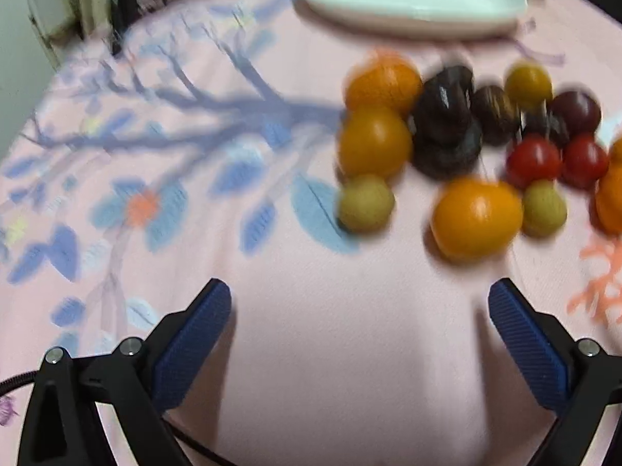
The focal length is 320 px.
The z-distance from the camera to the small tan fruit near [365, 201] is 13.6 cm.
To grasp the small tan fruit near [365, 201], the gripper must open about 2.5 cm.
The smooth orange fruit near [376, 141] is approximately 3.5 cm in width.
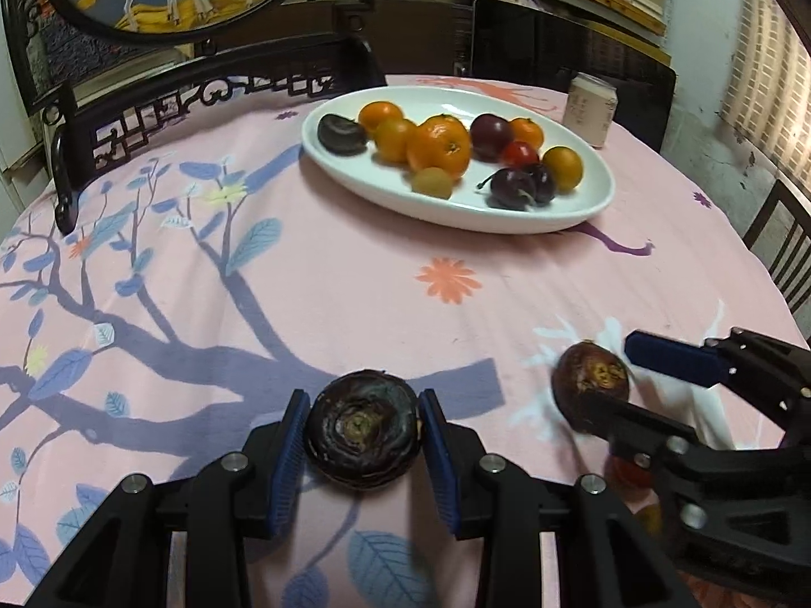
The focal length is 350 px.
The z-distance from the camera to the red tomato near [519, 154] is 22.2 cm.
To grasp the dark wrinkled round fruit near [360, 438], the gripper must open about 3.7 cm.
